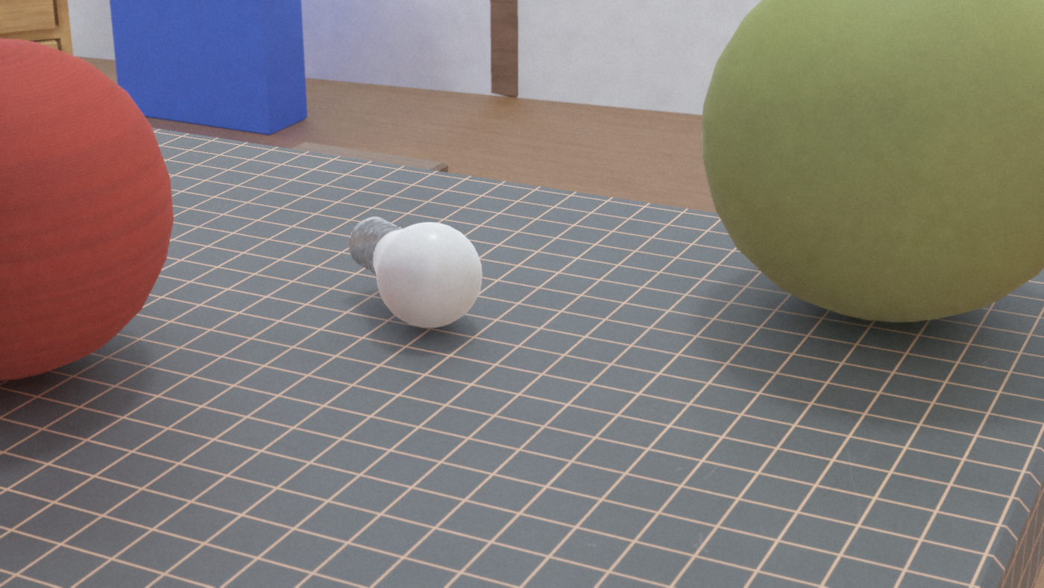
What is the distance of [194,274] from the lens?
38.7 centimetres

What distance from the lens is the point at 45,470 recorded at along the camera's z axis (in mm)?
298

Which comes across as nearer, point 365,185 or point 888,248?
point 888,248

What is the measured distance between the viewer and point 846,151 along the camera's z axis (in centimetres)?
32.0

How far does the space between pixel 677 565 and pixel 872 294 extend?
0.092 meters

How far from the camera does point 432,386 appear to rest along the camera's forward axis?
33.0 cm

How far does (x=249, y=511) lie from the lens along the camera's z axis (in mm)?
284

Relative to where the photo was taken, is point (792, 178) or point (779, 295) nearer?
point (792, 178)

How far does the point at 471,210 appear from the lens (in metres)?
0.429

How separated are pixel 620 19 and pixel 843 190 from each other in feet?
9.081

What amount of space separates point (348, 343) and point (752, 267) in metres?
0.101

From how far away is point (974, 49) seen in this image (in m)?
0.318

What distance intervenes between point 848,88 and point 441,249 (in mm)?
89

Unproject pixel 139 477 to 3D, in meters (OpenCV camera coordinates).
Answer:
(-0.068, 0.032, 0.295)

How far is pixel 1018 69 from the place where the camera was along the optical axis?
319 millimetres

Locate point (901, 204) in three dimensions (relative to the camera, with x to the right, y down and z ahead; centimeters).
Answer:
(7.3, -1.7, 31.9)

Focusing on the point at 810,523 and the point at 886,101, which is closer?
the point at 810,523

